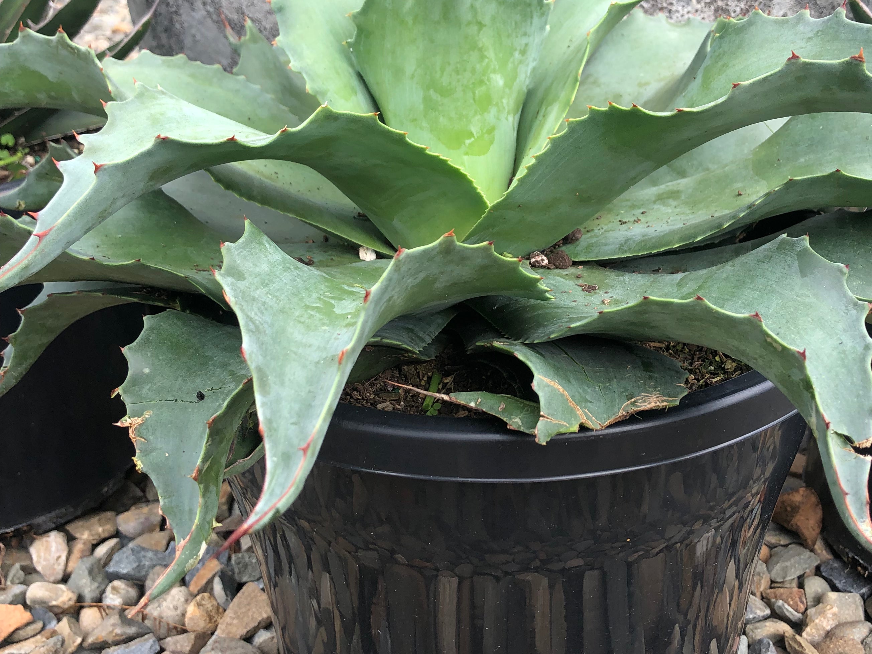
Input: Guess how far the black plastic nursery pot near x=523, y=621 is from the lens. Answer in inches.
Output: 27.3 in.
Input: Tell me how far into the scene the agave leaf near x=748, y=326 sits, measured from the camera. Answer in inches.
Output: 22.4 in.
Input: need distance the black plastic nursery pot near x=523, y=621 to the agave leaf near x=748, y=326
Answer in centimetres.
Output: 22.1 cm.
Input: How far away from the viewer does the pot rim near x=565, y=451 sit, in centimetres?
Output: 62.8 cm.
